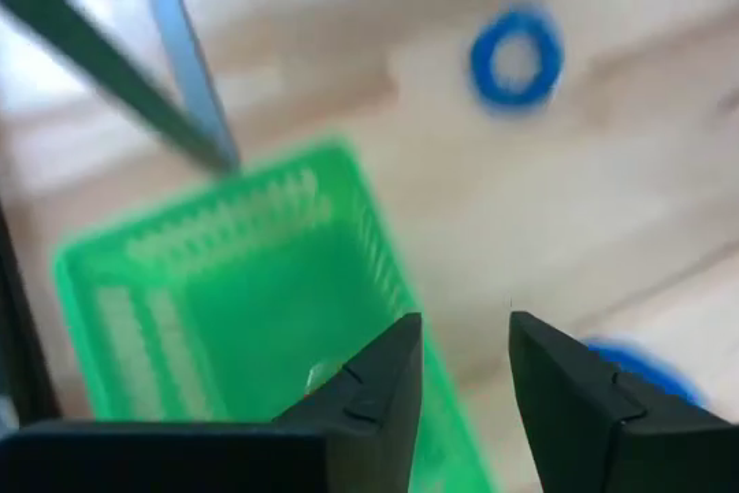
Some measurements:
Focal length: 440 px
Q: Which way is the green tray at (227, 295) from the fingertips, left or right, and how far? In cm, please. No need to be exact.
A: Left: 10cm.
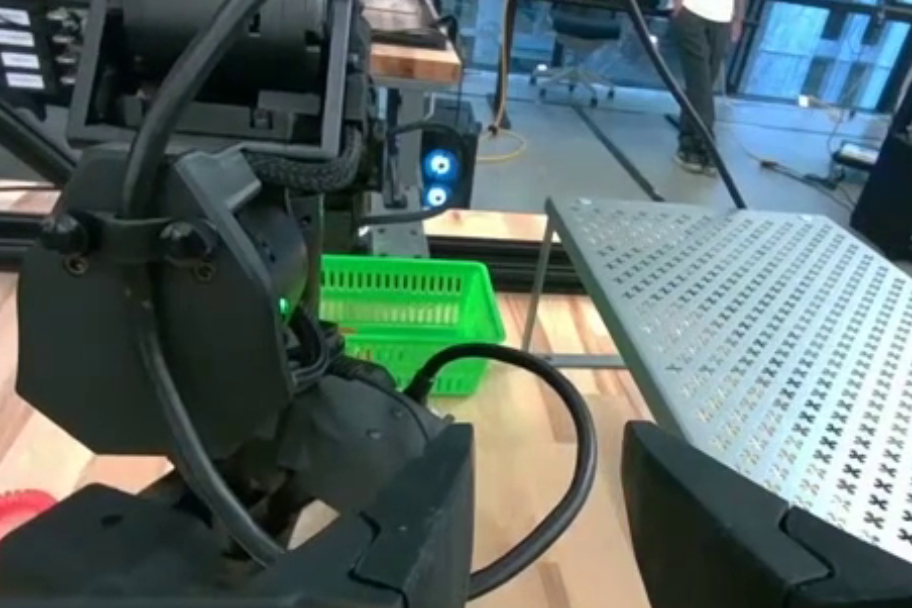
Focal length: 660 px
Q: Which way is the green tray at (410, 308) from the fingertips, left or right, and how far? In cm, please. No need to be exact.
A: Left: 8cm.
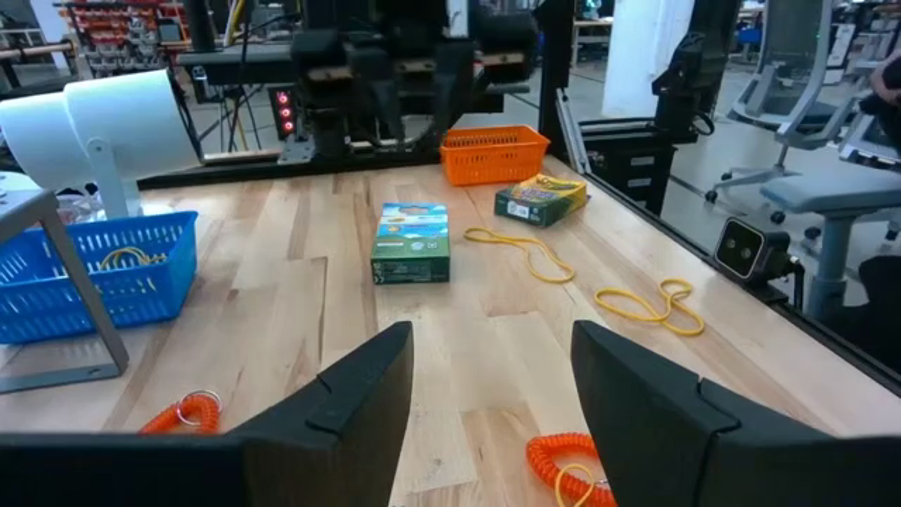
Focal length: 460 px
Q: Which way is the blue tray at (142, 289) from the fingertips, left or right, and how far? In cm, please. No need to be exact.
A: Left: 26cm.
